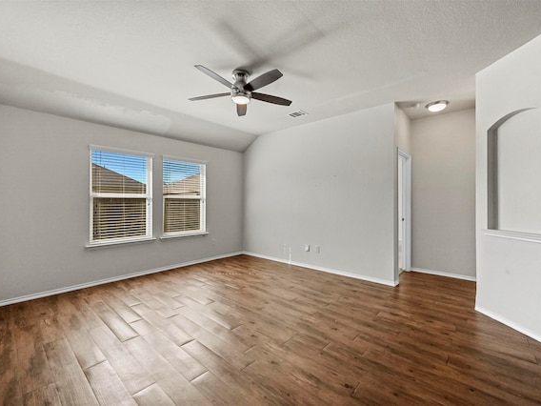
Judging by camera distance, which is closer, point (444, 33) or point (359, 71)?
point (444, 33)

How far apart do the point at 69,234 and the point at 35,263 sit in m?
0.51

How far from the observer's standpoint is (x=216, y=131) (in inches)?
204

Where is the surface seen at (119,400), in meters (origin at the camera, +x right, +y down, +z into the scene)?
(-0.99, 1.30, 1.65)

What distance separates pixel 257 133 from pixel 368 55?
344 cm

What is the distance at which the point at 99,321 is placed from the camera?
2763mm

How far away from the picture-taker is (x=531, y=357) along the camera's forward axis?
1997mm

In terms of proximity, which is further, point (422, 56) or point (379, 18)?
point (422, 56)

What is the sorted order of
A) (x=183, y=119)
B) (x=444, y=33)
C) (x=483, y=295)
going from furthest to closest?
(x=183, y=119) → (x=483, y=295) → (x=444, y=33)

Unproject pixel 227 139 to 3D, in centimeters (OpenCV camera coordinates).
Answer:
(-96, -142, 556)

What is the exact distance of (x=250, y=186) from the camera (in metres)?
6.11

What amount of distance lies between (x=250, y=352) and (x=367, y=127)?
12.0 feet

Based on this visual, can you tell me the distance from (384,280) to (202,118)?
4.23 m

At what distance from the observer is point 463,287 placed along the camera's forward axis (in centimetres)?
367

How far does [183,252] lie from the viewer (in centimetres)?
514

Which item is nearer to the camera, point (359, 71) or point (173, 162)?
point (359, 71)

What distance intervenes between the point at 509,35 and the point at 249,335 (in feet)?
12.4

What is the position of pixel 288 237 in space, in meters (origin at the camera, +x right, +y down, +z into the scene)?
(0.38, 0.74, 5.27)

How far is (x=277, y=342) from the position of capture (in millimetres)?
2307

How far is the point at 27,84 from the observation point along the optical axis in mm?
3057

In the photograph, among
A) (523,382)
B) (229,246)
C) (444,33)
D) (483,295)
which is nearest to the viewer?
(523,382)

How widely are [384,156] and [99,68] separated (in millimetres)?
3958

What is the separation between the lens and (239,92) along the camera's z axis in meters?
2.78
